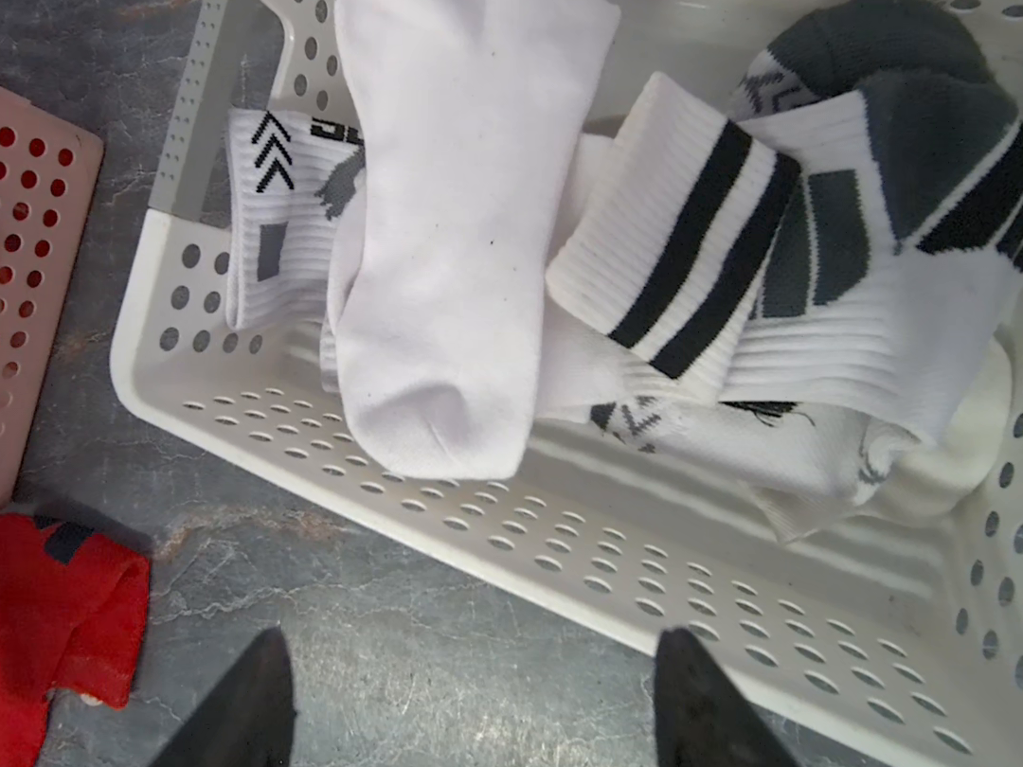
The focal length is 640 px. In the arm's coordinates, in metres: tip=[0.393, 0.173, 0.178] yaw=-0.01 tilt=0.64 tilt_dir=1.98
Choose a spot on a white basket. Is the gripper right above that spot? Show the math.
White basket: pixel (990, 646)
Going straight down, the gripper lands at: (586, 503)
Offset right in the image ≈ 0.115 m
Offset up in the image ≈ -0.028 m
Image right, in the arm's axes = (cos(yaw), sin(yaw)) = (cos(-0.01), sin(-0.01)) = (1.000, -0.010)
Image up, in the arm's axes = (-sin(yaw), cos(yaw)) = (0.010, 1.000)
Move = offset right * image right + offset up * image up = 0.115 * (1.000, -0.010) + (-0.028) * (0.010, 1.000) = (0.115, -0.029) m
Goal = tip + move = (0.393, 0.173) + (0.115, -0.029) = (0.508, 0.144) m
Length of the move = sqrt(0.115^2 + (-0.029)^2) = 0.119 m
Lined up (within 0.02 m)? 0.119 >= 0.02, so no
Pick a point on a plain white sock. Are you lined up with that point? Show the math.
Plain white sock: pixel (473, 38)
Going straight down, the gripper lands at: (586, 503)
Offset right in the image ≈ -0.026 m
Offset up in the image ≈ 0.142 m
Image right, in the arm's axes = (cos(yaw), sin(yaw)) = (cos(-0.01), sin(-0.01)) = (1.000, -0.010)
Image up, in the arm's axes = (-sin(yaw), cos(yaw)) = (0.010, 1.000)
Move = offset right * image right + offset up * image up = -0.026 * (1.000, -0.010) + 0.142 * (0.010, 1.000) = (-0.025, 0.142) m
Goal = tip + move = (0.393, 0.173) + (-0.025, 0.142) = (0.368, 0.315) m
Length of the move = sqrt((-0.025)^2 + 0.142^2) = 0.144 m
Lined up (within 0.02 m)? 0.144 >= 0.02, so no
